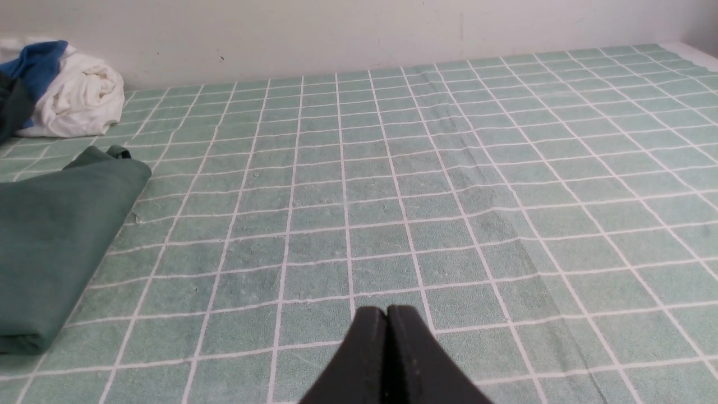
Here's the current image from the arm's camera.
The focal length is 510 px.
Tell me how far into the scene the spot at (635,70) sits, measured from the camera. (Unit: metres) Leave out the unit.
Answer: 0.707
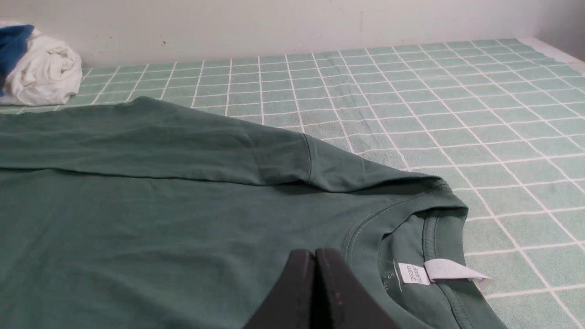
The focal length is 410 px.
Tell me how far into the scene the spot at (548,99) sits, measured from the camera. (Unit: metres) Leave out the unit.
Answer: 0.574
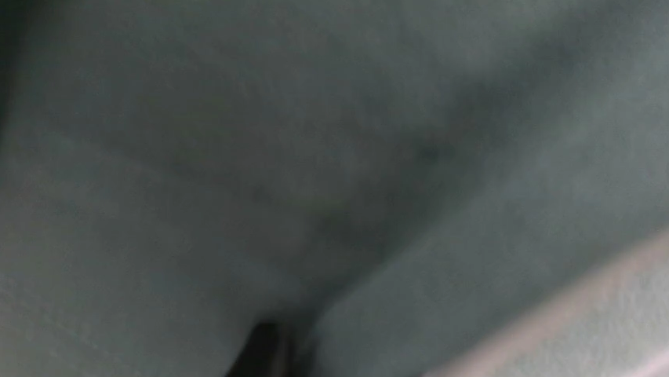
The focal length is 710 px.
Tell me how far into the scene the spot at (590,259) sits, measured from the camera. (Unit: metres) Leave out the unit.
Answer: 0.102
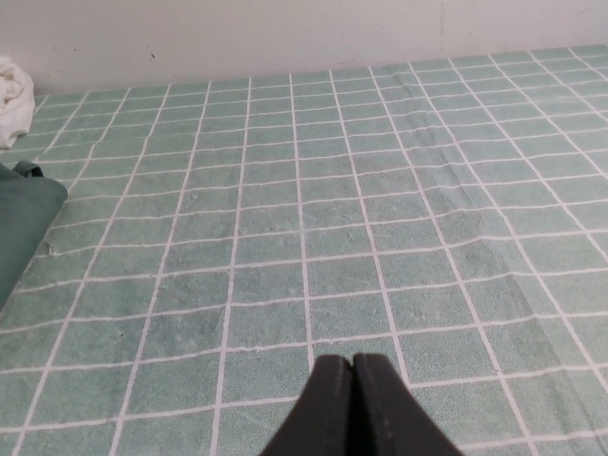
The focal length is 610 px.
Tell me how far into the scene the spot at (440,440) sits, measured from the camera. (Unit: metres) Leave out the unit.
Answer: 0.082
